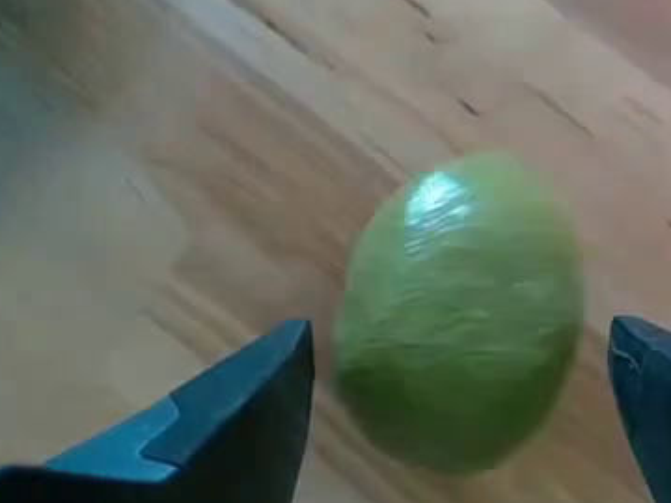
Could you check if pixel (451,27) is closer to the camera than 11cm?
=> No
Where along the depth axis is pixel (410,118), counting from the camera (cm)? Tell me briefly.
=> The distance from the camera to pixel (410,118) is 14.1cm.
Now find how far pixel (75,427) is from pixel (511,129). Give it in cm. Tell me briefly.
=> As the crow flies, pixel (511,129) to pixel (75,427) is 12.1cm.
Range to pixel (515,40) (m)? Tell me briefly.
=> Pixel (515,40) lies at roughly 0.140m from the camera.
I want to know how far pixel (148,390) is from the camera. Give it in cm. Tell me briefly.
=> Pixel (148,390) is at a depth of 14.4cm.
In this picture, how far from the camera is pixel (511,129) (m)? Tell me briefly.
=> From the viewpoint of this photo, pixel (511,129) is 0.139m away.
